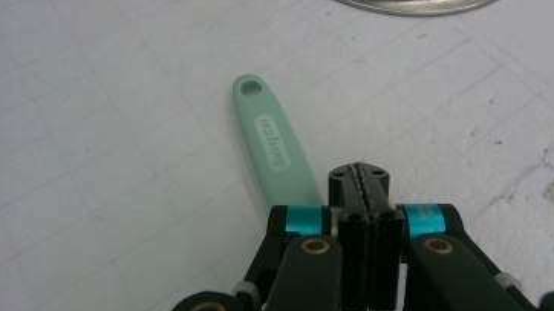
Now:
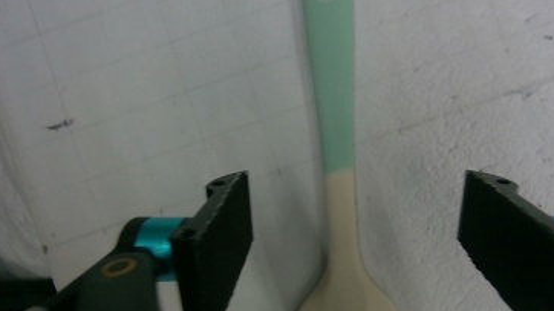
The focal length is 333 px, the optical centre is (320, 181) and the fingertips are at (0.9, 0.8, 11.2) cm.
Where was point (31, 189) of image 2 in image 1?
out of view
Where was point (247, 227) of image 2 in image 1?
out of view
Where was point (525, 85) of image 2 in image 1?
[503, 189]
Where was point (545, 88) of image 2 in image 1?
[522, 185]
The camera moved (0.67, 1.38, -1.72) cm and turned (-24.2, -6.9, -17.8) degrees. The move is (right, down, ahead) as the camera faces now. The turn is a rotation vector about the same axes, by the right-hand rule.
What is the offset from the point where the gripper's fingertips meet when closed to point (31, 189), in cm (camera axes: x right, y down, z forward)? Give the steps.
Same point in image 1: out of view, so can't triangulate
Estimated depth: about 13.1 cm
Right of the camera = (x - centre x) * depth / focal length = (31 - 320) * 13.1 / 333 = -11.4 cm
Down from the camera = (y - centre y) * depth / focal length = (189 - 181) * 13.1 / 333 = 0.3 cm
From the fingertips = (right, down, depth) - fingertips = (-11.4, 0.3, 13.1) - (0.9, 0.8, 11.2) = (-12.3, -0.5, 1.9) cm
Between the fingers? no
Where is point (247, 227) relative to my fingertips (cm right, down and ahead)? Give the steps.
Same point in image 1: out of view, so can't triangulate
Estimated depth: about 9.9 cm
Right of the camera = (x - centre x) * depth / focal length = (247 - 320) * 9.9 / 333 = -2.2 cm
Down from the camera = (y - centre y) * depth / focal length = (227 - 181) * 9.9 / 333 = 1.4 cm
From the fingertips = (right, down, depth) - fingertips = (-2.2, 1.4, 9.9) - (0.9, 0.8, 11.2) = (-3.1, 0.6, -1.3) cm
Between the fingers? maybe
